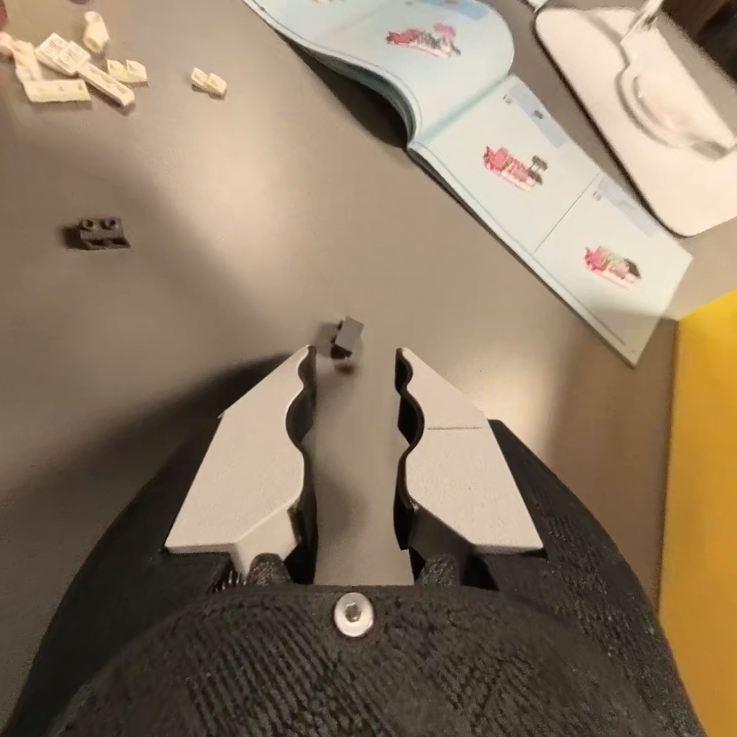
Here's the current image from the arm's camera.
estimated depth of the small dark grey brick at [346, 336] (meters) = 0.159
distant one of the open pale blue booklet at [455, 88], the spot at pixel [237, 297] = open pale blue booklet at [455, 88]
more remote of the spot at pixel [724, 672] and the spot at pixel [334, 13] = spot at pixel [334, 13]
